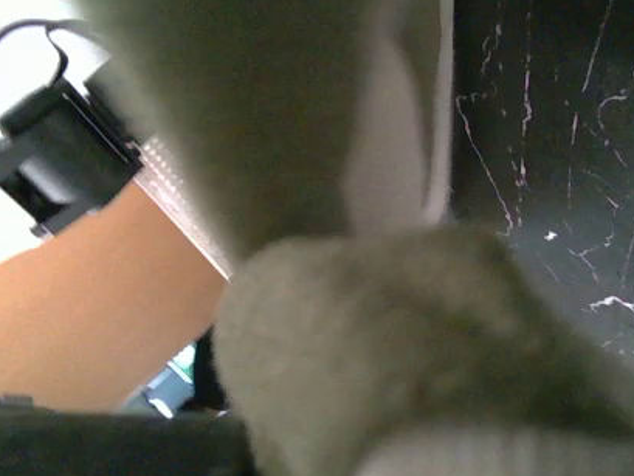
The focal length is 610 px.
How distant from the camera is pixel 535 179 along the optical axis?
6.85 inches

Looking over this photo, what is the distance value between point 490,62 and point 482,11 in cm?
1.6

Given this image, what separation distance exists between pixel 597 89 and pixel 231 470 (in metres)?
0.120

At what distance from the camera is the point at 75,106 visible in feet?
1.452

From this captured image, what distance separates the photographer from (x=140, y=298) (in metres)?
1.344

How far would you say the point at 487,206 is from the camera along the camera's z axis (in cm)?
21.7

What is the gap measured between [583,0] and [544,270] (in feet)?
0.408

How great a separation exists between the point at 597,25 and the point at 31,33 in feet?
2.431

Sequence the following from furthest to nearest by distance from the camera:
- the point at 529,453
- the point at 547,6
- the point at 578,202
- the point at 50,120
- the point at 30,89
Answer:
1. the point at 30,89
2. the point at 50,120
3. the point at 578,202
4. the point at 547,6
5. the point at 529,453

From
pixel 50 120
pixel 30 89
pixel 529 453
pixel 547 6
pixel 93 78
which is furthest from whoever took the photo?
pixel 30 89

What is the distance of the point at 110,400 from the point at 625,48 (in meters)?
1.545

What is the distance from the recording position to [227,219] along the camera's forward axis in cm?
7.0

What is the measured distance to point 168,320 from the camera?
4.758ft

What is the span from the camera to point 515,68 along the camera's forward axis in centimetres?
14.4

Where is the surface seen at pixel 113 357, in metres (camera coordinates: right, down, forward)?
(-0.450, 0.266, 1.413)

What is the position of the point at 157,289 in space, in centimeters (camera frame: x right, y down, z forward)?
(-34.2, 11.0, 136.0)

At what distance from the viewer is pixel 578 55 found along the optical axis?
12.3 cm

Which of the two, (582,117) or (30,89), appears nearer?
(582,117)

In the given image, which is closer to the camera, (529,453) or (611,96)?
(529,453)

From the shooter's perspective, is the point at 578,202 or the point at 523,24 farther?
the point at 578,202

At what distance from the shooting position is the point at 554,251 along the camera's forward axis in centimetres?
19.9

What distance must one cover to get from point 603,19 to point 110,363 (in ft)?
4.729

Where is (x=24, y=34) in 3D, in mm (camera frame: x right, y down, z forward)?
(-329, -230, 717)
